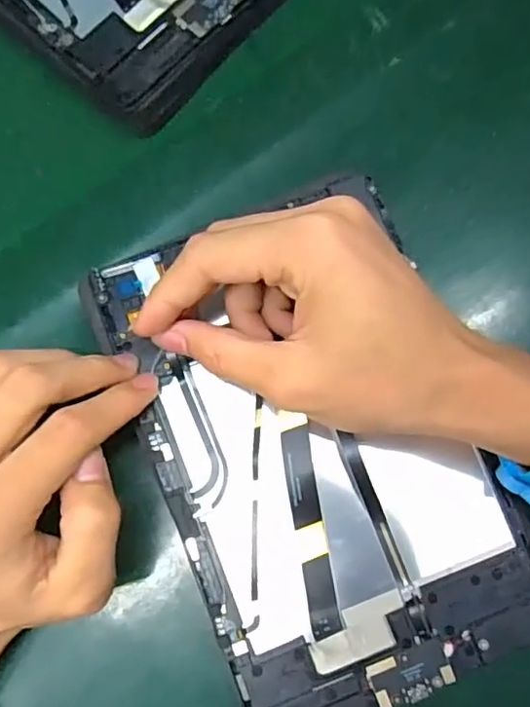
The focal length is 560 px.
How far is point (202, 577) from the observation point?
0.822ft

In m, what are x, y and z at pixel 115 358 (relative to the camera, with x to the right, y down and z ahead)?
(-0.068, 0.003, 0.263)

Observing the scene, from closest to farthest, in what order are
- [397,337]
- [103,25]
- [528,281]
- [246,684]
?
[397,337]
[246,684]
[103,25]
[528,281]

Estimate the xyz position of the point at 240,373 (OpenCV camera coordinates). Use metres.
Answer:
(-0.010, 0.009, 0.232)

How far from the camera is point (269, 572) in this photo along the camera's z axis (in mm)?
252

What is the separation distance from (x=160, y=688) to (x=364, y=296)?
0.216 meters

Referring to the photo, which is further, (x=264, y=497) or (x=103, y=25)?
(x=103, y=25)

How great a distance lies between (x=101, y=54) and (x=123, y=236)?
95 millimetres

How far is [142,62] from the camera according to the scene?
31.9 cm

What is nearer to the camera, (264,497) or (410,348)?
(410,348)

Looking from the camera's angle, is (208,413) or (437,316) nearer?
(437,316)

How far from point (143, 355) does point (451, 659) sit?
0.201 metres

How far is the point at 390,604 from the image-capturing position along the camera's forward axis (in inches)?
9.60

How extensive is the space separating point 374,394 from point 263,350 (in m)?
0.048

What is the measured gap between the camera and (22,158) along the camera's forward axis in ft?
1.110

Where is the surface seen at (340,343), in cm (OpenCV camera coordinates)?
(2.9, -0.3, 21.2)

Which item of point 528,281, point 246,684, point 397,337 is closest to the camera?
point 397,337

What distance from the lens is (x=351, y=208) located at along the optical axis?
0.221 metres

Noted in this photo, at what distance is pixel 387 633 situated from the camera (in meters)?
0.240

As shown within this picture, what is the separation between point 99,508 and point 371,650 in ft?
0.445

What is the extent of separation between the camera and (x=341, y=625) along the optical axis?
9.55 inches

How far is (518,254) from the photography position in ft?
2.250

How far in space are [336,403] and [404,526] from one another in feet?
0.973
